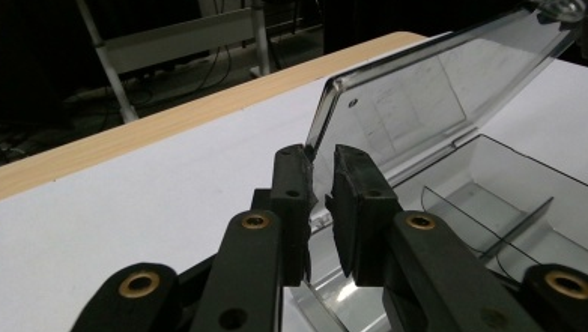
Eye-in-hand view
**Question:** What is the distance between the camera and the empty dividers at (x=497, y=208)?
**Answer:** 24.8 cm or so.

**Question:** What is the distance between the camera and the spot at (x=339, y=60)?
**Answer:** 52.4 cm or so.

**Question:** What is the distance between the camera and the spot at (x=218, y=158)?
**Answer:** 31.4 cm or so.

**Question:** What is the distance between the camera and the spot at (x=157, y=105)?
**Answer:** 165.3 cm or so.

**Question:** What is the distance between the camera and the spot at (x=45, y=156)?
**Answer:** 36.4 cm or so.

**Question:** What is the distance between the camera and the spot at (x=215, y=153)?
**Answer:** 32.0 cm or so.

